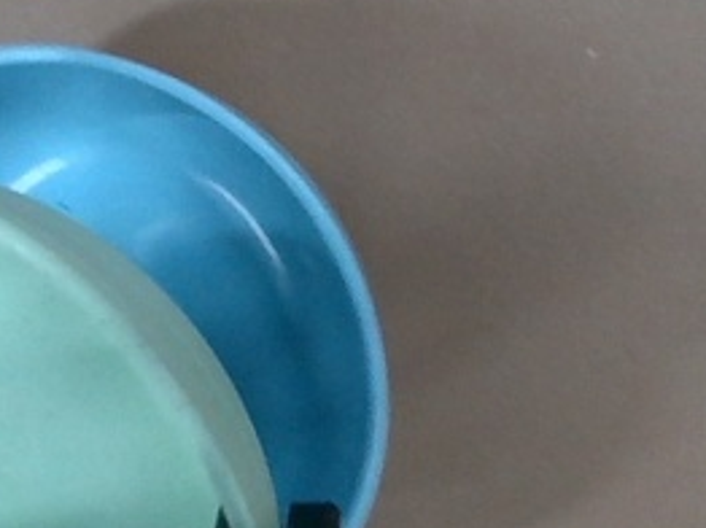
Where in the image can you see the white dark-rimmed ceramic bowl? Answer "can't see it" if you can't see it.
can't see it
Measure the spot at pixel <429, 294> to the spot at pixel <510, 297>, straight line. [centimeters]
1.9
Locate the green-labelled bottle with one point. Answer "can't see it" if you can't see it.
can't see it
